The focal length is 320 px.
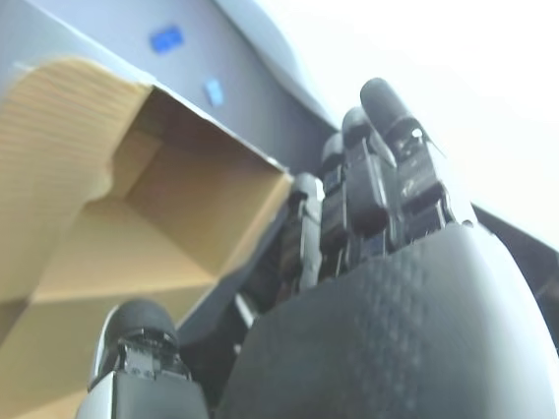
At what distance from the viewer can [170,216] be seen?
390 millimetres

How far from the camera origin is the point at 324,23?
1.025 ft

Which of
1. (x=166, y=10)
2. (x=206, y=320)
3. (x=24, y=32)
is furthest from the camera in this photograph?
(x=206, y=320)

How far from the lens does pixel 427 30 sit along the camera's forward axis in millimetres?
270

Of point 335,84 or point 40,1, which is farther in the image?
point 335,84

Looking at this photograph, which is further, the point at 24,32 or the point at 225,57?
the point at 225,57

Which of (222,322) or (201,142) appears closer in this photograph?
(201,142)

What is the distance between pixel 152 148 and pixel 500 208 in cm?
44.3

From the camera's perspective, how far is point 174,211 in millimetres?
389

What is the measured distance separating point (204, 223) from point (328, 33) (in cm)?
23.4

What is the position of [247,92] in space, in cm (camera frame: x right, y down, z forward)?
(-4.4, -16.5, 47.3)

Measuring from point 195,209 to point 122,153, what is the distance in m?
0.10

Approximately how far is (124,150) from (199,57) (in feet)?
0.45

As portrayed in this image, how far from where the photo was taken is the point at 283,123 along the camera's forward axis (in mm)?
584

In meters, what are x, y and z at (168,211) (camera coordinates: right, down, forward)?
(-0.128, 0.003, 0.393)

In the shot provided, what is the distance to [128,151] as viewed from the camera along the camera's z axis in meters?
0.39

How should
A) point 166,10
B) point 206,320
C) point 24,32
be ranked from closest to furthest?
point 24,32, point 166,10, point 206,320

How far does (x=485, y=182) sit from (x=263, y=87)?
13.12 inches

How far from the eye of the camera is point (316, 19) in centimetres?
31.0

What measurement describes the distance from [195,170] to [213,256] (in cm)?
10.4

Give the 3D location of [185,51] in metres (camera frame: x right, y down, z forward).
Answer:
(-0.101, -0.171, 0.370)

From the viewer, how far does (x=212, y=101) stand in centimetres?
43.4

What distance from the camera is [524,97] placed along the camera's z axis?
0.26 m
